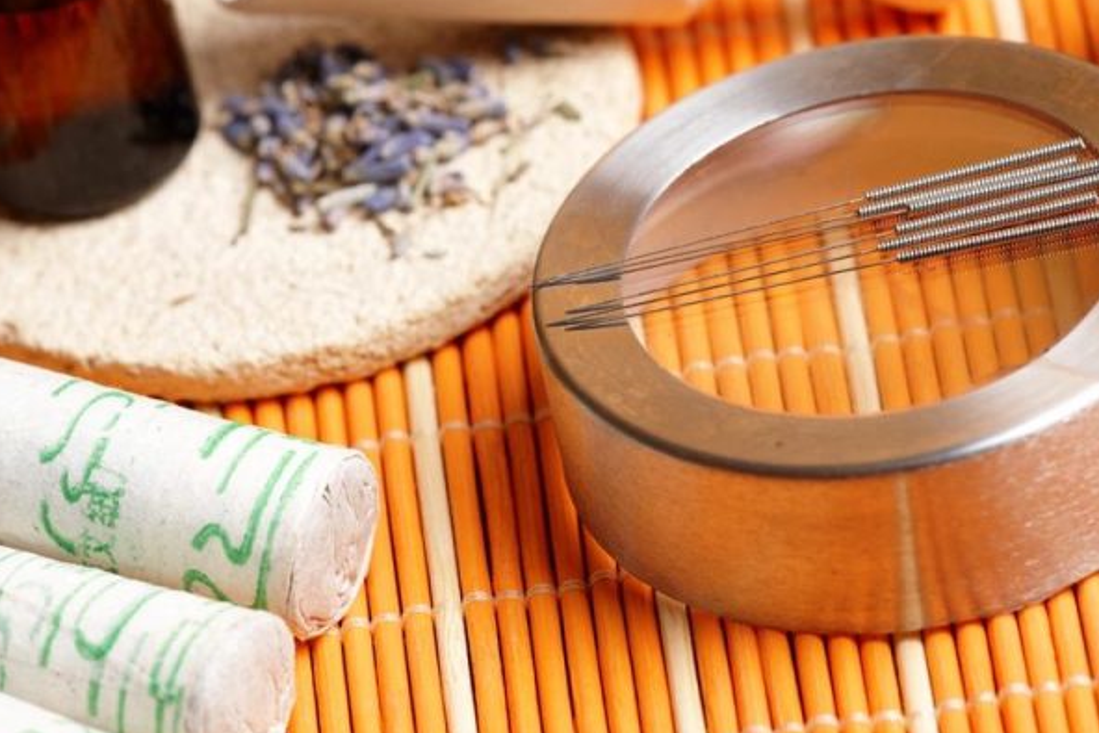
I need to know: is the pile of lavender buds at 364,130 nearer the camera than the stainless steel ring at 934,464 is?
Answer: No.
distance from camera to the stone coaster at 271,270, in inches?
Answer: It's 14.9 in away.
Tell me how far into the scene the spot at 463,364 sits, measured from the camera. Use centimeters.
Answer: Close to 37.4 cm.
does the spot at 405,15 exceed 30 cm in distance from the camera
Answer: Yes.
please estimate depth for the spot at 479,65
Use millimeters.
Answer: 397 mm or so.
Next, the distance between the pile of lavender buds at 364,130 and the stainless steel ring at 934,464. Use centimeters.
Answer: The distance is about 8.9 cm.
